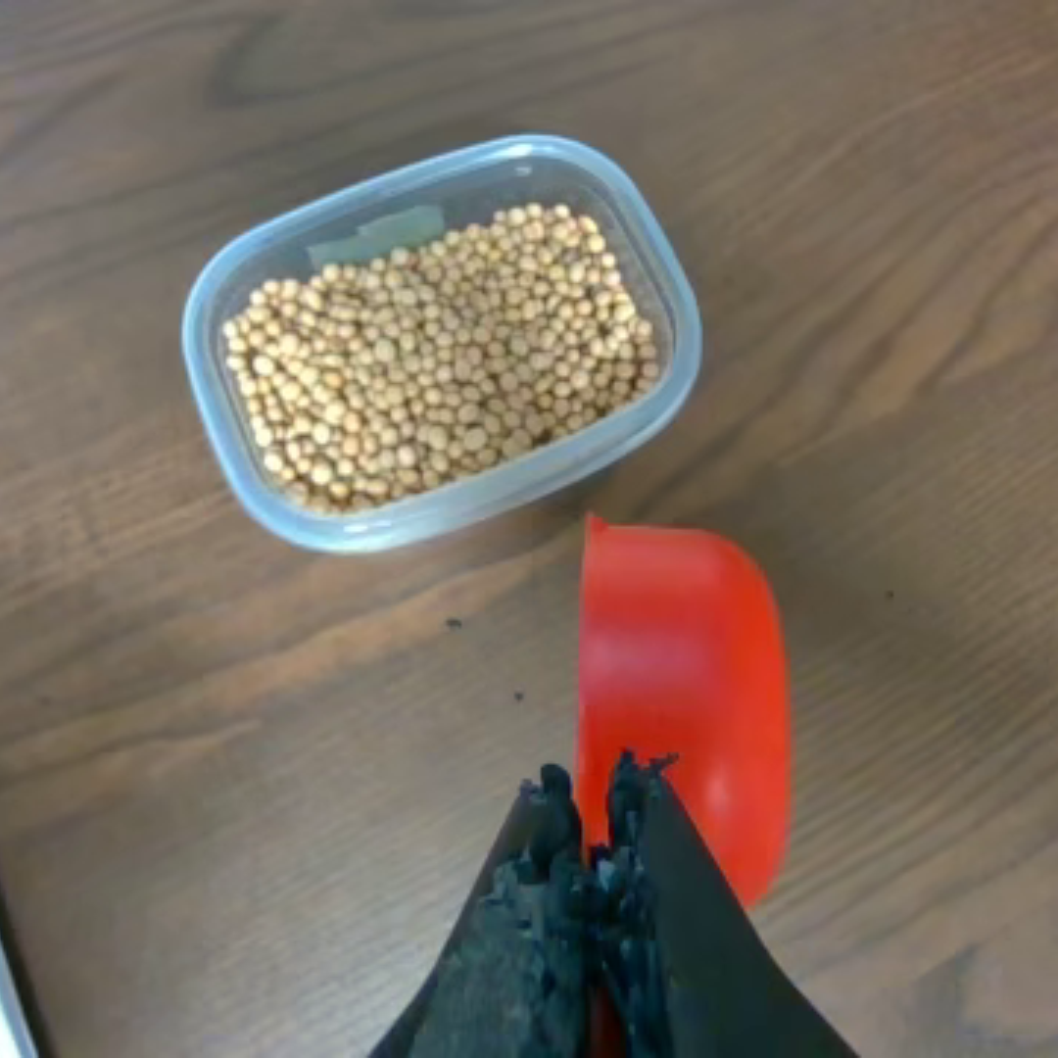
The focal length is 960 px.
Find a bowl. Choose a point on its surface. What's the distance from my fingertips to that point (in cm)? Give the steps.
Where the fingertips would meet: at (567, 874), depth ≈ 9.5 cm
Bowl: at (445, 192), depth ≈ 32.7 cm
Forward = object depth − fingertip depth = 32.7 − 9.5 = 23.2 cm
Right of the fingertips ≈ -4.3 cm
Down from the fingertips ≈ -14.8 cm
Straight-line distance = √(forward² + right² + down²) = √(23.2² + (-4.3)² + (-14.8)²) = 27.9 cm
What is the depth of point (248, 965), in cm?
31.6
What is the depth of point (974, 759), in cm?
34.2
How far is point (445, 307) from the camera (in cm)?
33.1
